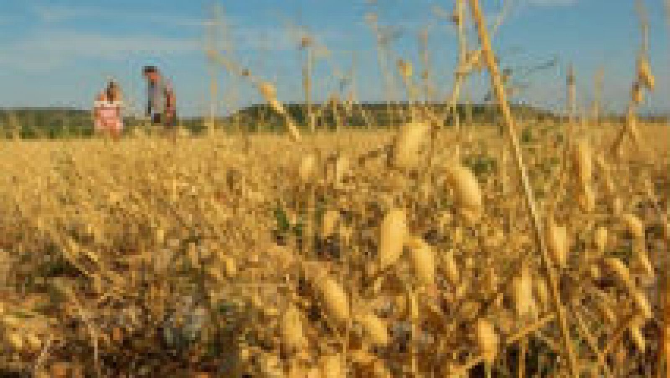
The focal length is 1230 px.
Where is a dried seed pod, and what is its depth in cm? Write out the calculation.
Pixel: (392, 237)
Endpoints: (384, 268), (398, 208)
Span in pixels = sqrt((398 - 384)**2 + (268 - 208)**2) = 62 px
True span ~ 2.4 cm
Distance from the camera = focal length * true span / span in pixels = 1230 * 2.4 / 62 = 47.6 cm
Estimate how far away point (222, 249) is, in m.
0.682
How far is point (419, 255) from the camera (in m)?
0.499
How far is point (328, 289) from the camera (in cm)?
51.0
